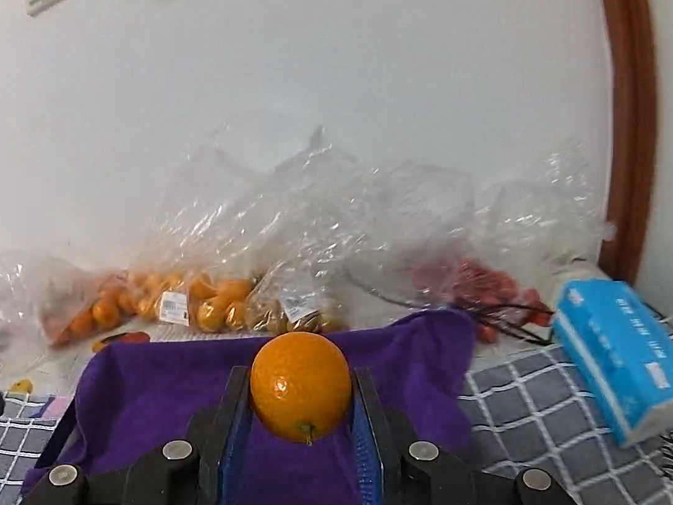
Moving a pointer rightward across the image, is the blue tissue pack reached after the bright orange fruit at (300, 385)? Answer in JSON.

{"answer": "yes"}

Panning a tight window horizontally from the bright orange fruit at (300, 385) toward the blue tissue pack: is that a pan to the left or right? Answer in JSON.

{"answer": "right"}

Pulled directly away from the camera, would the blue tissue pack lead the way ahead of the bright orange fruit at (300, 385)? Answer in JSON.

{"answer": "yes"}

